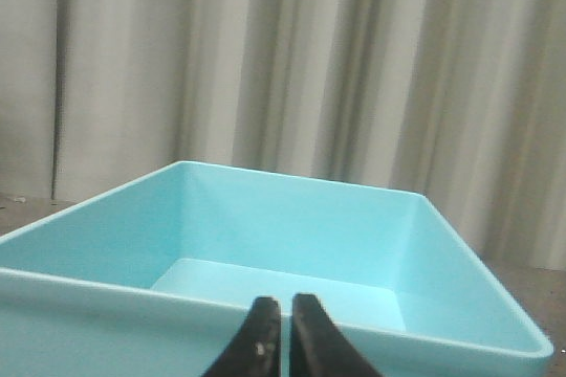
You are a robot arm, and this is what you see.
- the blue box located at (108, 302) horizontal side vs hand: left
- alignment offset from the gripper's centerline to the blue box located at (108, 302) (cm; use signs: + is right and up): -6.9, -3.5
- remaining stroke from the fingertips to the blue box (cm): 8.5
